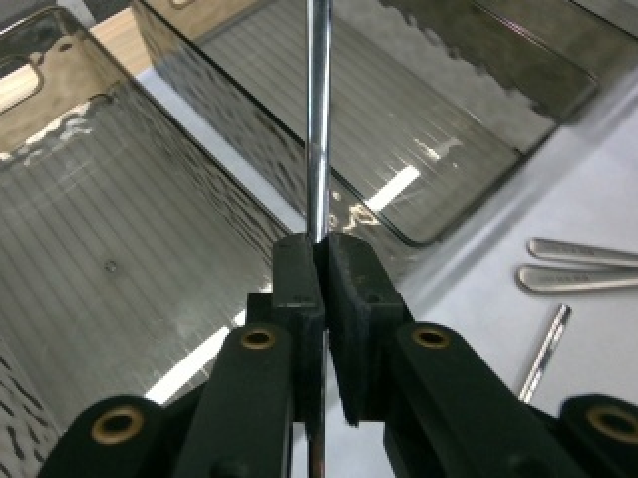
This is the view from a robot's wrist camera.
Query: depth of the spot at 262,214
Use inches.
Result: Roughly 8.2 inches.
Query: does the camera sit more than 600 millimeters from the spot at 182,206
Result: No
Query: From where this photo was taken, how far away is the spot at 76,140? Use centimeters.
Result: It's about 30.0 centimeters away.
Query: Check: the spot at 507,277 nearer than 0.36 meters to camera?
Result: Yes
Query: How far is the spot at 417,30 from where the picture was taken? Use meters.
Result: The depth is 0.315 meters.
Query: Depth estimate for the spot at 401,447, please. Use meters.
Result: I'd say 0.072 meters.
